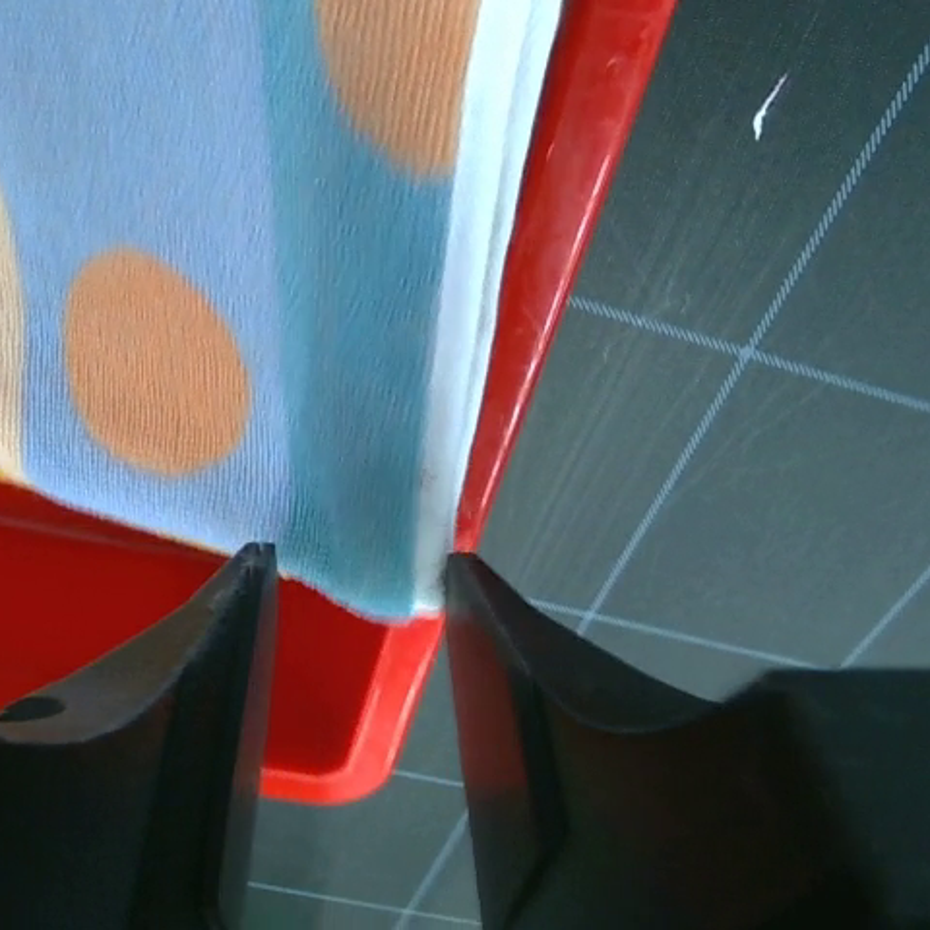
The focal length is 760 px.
the towel at [154, 260] less than 4 centimetres from the end effector fingertips
Return a boolean.
Answer:
false
